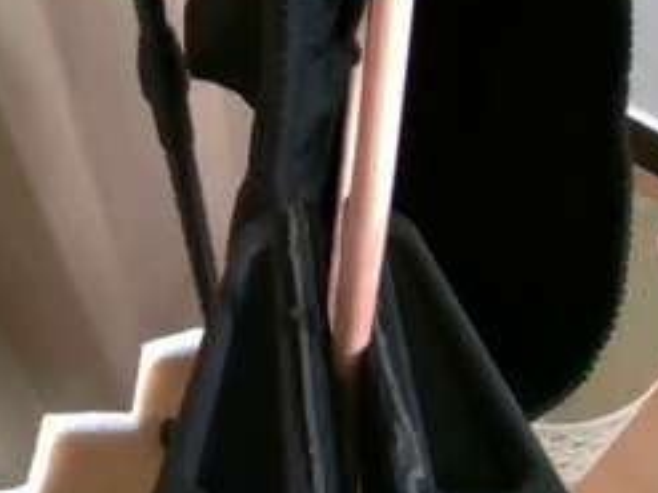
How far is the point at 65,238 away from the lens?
38.62 inches

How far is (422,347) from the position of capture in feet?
0.345

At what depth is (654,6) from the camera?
1.433 meters

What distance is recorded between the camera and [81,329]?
3.634 ft

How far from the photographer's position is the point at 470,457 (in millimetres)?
91

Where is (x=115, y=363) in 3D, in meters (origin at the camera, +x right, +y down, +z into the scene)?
(-0.308, 0.166, 1.215)

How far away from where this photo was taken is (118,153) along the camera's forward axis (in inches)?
40.73

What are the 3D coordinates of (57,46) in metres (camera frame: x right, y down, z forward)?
(-0.289, -0.212, 0.897)

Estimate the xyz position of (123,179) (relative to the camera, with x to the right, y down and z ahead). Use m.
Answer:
(-0.259, -0.085, 1.067)

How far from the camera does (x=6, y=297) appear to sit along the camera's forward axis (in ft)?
3.326

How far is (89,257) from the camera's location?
1.054 metres

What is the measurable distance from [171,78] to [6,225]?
440 mm

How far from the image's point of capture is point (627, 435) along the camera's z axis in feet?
4.233
